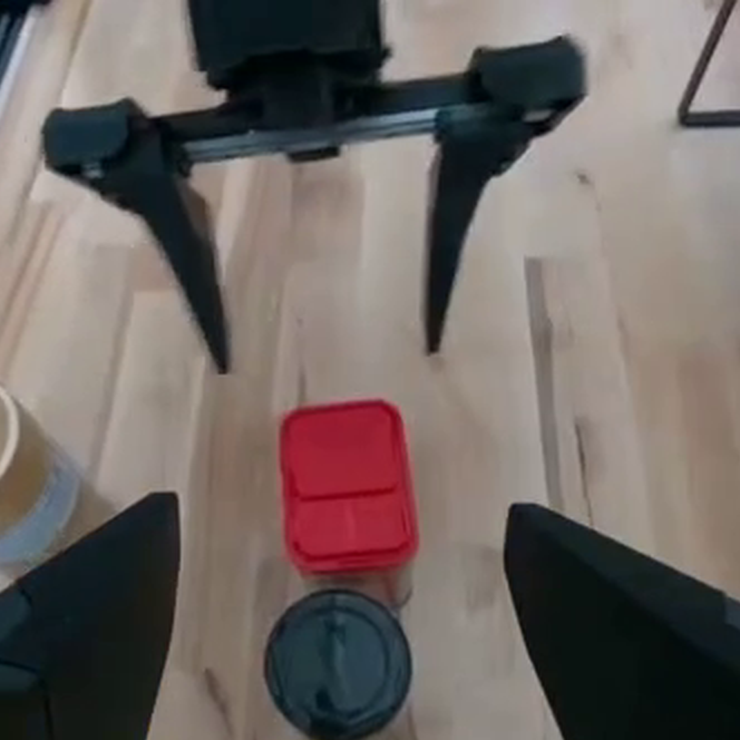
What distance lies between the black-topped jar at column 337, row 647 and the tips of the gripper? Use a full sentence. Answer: The black-topped jar at column 337, row 647 is located 12.2 centimetres from the end effector's fingertips.
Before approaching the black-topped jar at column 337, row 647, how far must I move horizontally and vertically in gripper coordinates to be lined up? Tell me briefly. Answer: Move 0.6 centimetres to the right and 8.9 centimetres down.
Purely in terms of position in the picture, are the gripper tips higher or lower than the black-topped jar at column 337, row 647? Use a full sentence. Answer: The gripper tips are higher in the picture.
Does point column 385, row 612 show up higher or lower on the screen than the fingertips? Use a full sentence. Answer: In the photo, point column 385, row 612 appears lower than the fingertips.
